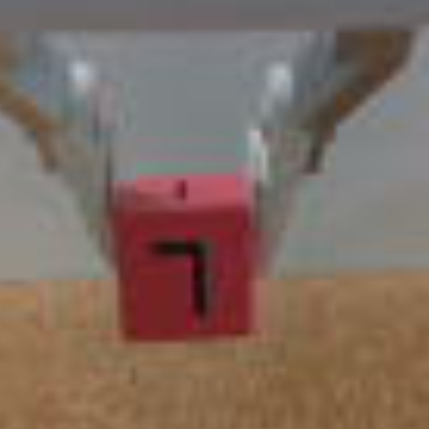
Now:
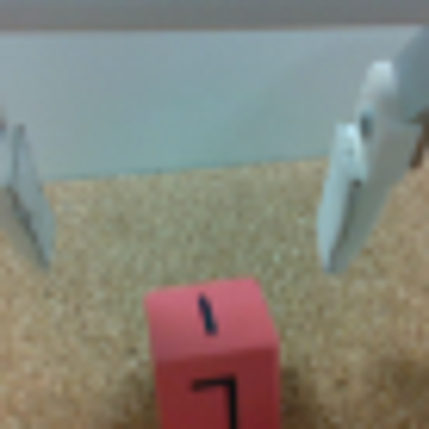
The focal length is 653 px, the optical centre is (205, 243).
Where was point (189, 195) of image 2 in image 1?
[268, 309]
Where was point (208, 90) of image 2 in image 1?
[292, 212]
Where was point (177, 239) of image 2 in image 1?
[253, 362]
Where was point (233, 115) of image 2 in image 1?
[313, 233]
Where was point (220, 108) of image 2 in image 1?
[302, 228]
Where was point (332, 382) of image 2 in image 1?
out of view
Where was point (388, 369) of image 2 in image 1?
out of view
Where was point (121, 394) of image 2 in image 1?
out of view
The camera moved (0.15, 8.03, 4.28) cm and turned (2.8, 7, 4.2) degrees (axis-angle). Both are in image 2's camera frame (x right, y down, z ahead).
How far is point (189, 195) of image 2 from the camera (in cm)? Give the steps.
Same point in image 1: (268, 309)
Lens distortion: small
With the camera's turn undone = (268, 309) rotated by (-2.8, -7, -4.2) degrees = (194, 339)
Parallax in y = 339 - 195 = 144 px
Pixels from centre = 339 - 243 = 96 px
Depth = (focal length * move down - pixels from centre * move ahead) / parallax = (653 * 8.03 - 96 * 4.28) / 144 = (5243.59 - 410.88) / 144 = 4832.71 / 144 = 33.6 cm
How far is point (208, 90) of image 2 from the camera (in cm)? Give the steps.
Same point in image 1: (292, 212)
Lens distortion: small
With the camera's turn undone = (292, 212) rotated by (-2.8, -7, -4.2) degrees = (210, 241)
Parallax in y = 241 - 90 = 151 px
Pixels from centre = 241 - 243 = -2 px
Depth = (focal length * move down - pixels from centre * move ahead) / parallax = (653 * 8.03 - (-2) * 4.28) / 151 = (5243.59 - (-8.56)) / 151 = 5252.15 / 151 = 34.8 cm
